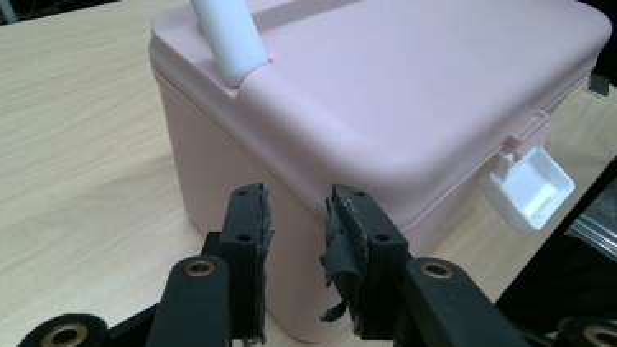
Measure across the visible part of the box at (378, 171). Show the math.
Actual span ≈ 20.6 cm
Edge pixels: (178, 171), (561, 171)
Span in the image = 561 - 178 = 383 px
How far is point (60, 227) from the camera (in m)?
0.263
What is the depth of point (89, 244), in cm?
25.5
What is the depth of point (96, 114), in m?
0.351
